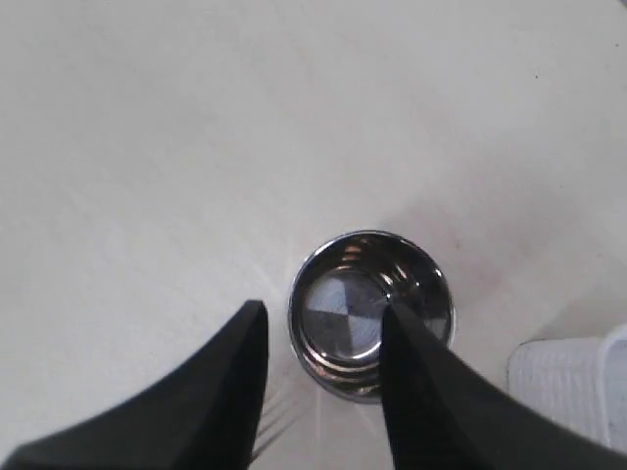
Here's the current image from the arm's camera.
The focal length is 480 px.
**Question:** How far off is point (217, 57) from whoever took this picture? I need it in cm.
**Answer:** Roughly 28.9 centimetres from the viewpoint.

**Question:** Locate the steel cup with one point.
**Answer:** (338, 323)

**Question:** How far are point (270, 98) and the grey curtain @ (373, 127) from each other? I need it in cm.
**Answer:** I can't answer that: there isn't a grey curtain in the photo.

